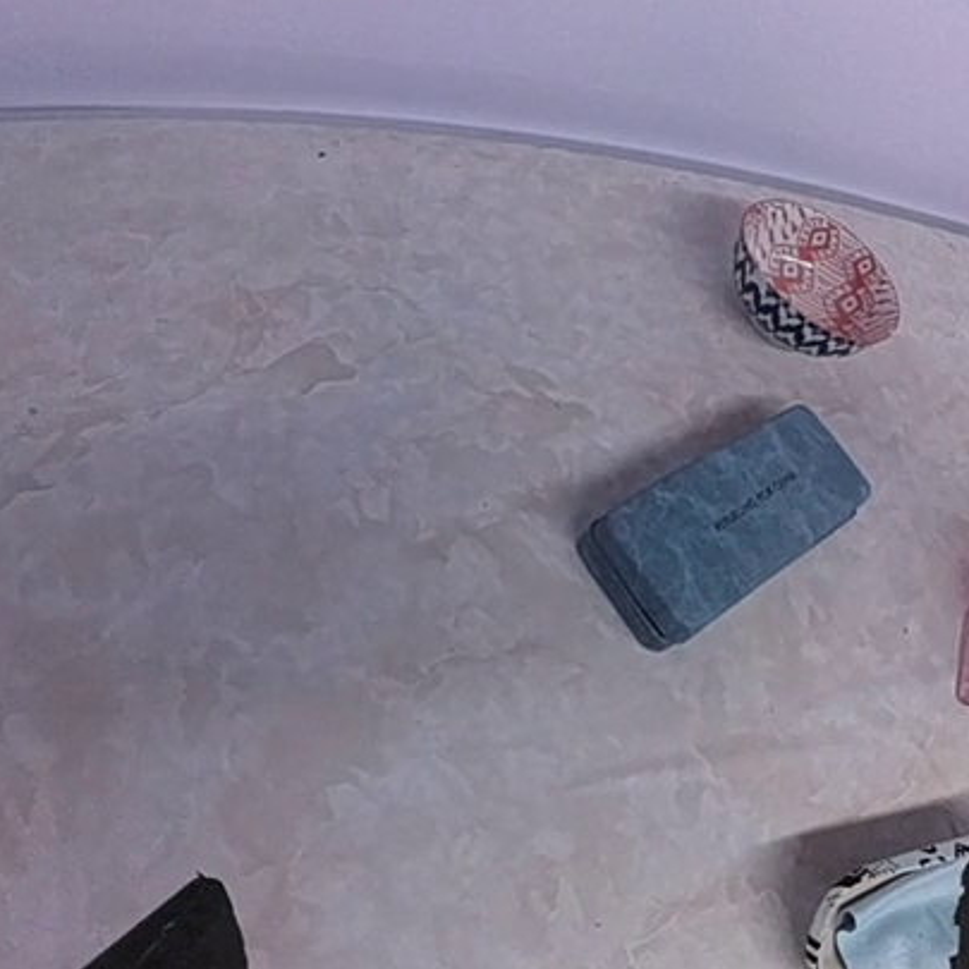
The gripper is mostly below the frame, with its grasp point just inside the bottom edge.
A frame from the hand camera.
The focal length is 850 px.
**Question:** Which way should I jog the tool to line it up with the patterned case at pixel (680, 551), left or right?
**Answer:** Right.

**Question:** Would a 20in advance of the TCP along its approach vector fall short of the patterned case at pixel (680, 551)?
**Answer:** No.

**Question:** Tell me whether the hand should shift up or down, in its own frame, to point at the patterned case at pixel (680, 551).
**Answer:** Down.

